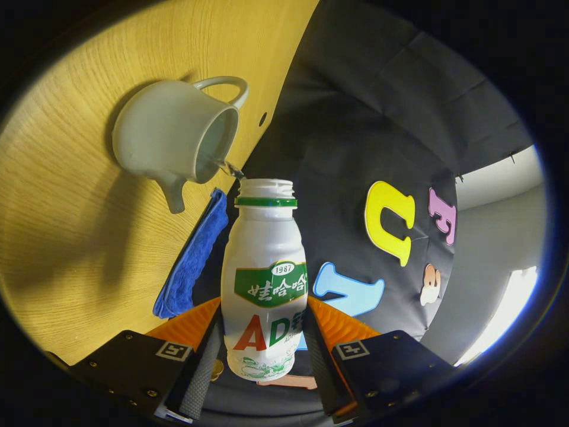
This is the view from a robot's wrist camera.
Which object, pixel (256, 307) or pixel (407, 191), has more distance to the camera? pixel (407, 191)
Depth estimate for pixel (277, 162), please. 0.612 metres
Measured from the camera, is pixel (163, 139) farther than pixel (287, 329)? no
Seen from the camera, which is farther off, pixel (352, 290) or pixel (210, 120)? pixel (352, 290)
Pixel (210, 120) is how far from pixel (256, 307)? 0.107 metres
